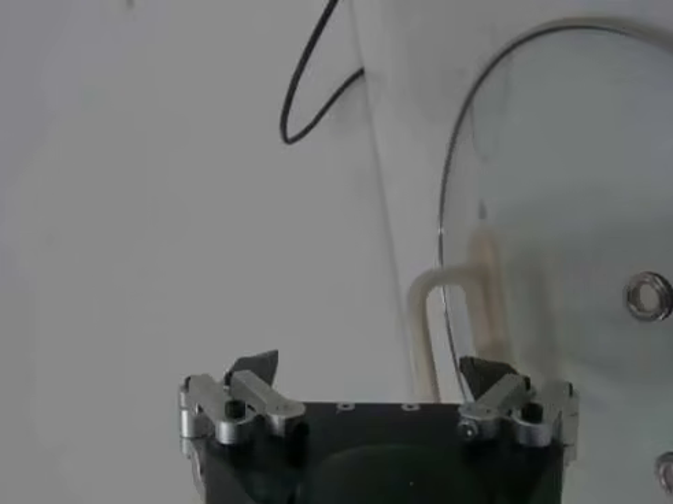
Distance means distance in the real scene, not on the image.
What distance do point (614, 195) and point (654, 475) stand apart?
0.108 meters

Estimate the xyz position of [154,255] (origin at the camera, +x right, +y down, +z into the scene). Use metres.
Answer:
(-0.210, 0.004, 0.523)

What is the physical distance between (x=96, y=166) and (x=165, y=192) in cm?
8.1

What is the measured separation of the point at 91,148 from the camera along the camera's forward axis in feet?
1.698

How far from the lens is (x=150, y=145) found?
0.526m

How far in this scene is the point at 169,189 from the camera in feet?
1.730

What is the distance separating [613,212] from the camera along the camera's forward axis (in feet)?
0.540

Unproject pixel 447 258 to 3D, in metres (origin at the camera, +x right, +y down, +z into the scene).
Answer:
(0.085, 0.005, 0.342)

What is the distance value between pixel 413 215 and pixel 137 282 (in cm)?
32.0

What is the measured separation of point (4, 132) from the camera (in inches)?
19.94

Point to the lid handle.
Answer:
(421, 322)

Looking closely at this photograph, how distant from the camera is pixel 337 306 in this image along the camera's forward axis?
0.538 meters

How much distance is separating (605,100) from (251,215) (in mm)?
425

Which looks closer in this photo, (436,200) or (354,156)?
(436,200)

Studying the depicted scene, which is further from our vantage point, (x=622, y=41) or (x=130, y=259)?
(x=130, y=259)

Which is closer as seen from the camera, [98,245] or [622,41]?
[622,41]

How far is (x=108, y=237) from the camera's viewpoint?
51.7cm

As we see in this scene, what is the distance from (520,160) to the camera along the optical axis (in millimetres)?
220
